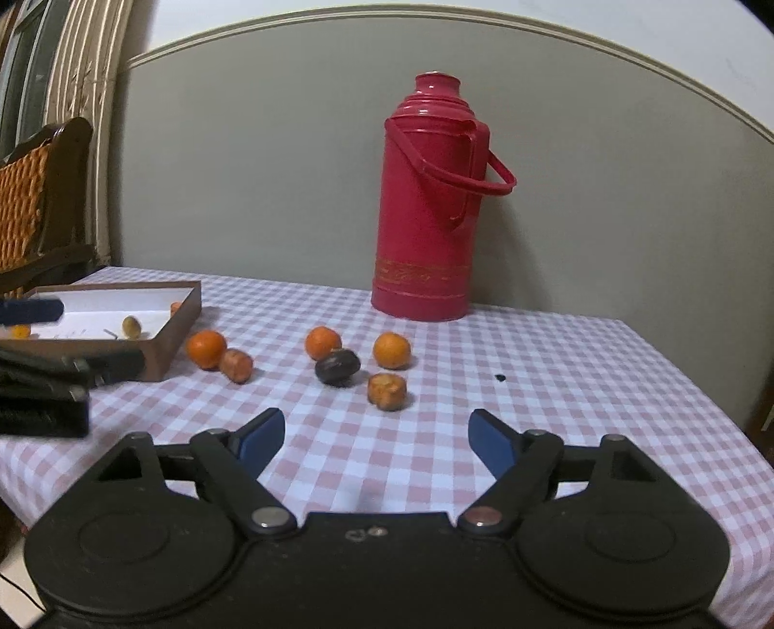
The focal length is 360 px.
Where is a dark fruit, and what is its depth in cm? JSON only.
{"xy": [336, 367], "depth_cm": 31.4}
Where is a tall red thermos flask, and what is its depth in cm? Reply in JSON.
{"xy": [424, 217], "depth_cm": 45.7}
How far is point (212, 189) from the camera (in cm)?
64.6
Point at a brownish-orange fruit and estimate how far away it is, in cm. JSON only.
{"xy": [387, 391], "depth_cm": 28.9}
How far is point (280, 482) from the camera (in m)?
0.208
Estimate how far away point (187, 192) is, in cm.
65.5
